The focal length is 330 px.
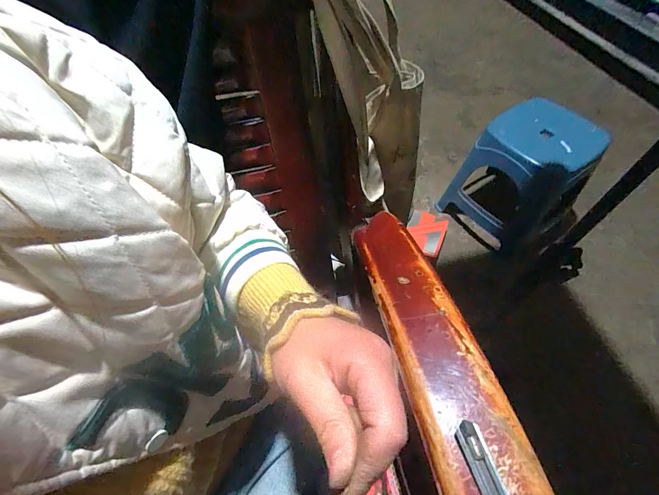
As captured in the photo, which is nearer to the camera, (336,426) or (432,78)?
(336,426)

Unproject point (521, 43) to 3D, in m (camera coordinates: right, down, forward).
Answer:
(0.909, -0.966, 1.538)

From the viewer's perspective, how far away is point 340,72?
15.24 inches

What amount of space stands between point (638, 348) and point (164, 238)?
1.142 metres

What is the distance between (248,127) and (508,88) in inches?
61.64

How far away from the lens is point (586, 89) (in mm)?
1357

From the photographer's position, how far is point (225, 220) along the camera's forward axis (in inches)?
12.02

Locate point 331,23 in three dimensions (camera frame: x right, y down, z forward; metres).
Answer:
(0.002, -0.239, 0.346)

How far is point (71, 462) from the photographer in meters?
0.177

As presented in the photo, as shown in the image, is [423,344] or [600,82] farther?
[600,82]

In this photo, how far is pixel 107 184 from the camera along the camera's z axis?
0.488 ft

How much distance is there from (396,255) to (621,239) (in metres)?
0.995

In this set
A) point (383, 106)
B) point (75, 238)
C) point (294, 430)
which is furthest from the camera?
point (383, 106)

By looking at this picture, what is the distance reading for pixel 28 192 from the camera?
13.1 centimetres

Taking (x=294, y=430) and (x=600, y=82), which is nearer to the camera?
(x=294, y=430)

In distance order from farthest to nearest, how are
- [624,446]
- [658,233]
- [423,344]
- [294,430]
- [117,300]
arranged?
[658,233]
[624,446]
[294,430]
[423,344]
[117,300]

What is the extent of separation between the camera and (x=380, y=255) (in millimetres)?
454

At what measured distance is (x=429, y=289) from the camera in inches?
15.36

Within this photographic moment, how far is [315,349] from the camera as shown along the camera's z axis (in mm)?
199

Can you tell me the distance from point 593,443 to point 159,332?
0.857 metres

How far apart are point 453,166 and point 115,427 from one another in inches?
48.55

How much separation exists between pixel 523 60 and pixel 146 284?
6.241 feet

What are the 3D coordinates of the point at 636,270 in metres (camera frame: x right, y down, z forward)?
(0.907, 0.067, 0.969)
